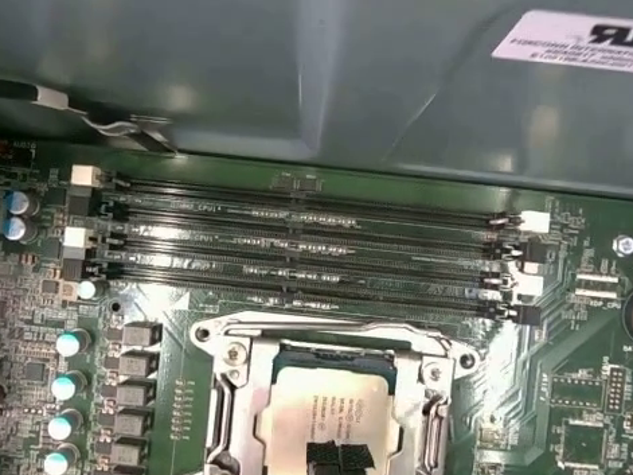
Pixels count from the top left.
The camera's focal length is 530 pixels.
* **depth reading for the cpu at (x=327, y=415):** 181 millimeters
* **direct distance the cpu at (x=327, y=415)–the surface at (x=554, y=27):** 140 millimeters
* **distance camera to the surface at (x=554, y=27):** 80 millimeters
